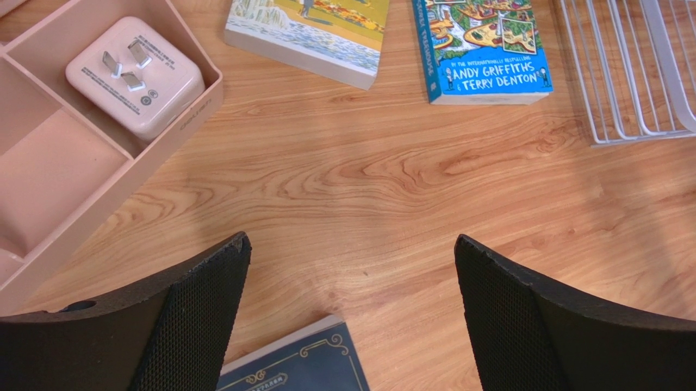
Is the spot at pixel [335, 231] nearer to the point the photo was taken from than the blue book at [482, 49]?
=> yes
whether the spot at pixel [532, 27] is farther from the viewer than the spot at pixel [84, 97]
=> yes
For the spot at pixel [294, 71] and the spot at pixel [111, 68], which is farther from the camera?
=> spot at pixel [294, 71]
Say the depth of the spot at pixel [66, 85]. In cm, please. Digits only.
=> 20.7
